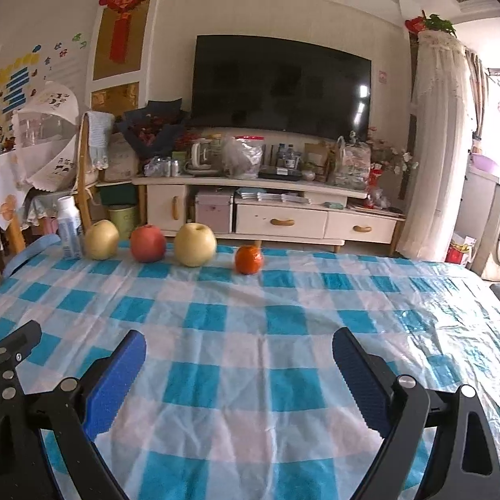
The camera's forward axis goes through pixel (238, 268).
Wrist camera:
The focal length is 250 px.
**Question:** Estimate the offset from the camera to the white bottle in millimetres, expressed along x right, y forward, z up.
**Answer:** [-354, 411, 91]

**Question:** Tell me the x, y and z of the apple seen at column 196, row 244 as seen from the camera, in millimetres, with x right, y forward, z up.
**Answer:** [-79, 423, 36]

